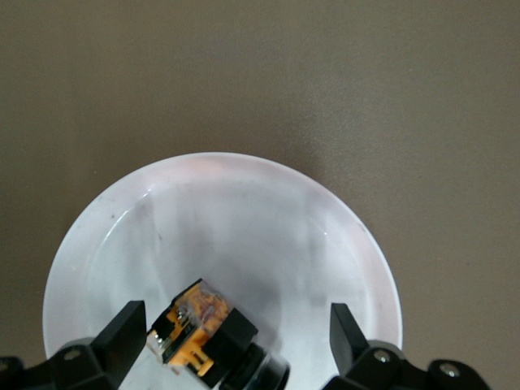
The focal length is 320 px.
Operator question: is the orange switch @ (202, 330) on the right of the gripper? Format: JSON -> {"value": false}
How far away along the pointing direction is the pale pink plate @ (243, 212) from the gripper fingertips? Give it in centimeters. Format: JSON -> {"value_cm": 1.2}
